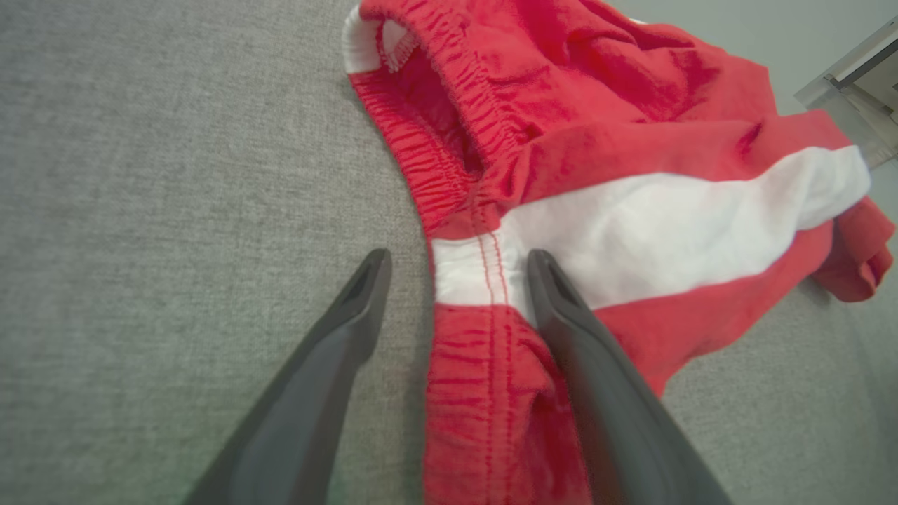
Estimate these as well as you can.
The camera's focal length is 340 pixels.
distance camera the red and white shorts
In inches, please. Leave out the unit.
4.0
